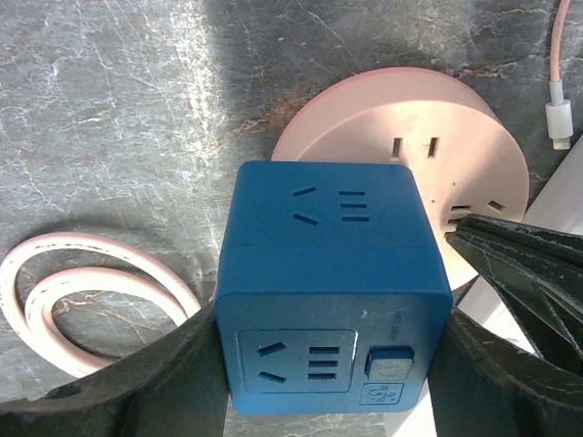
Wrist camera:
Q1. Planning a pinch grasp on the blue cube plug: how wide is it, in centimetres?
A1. 5.5 cm.

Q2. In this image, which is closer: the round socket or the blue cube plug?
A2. The blue cube plug.

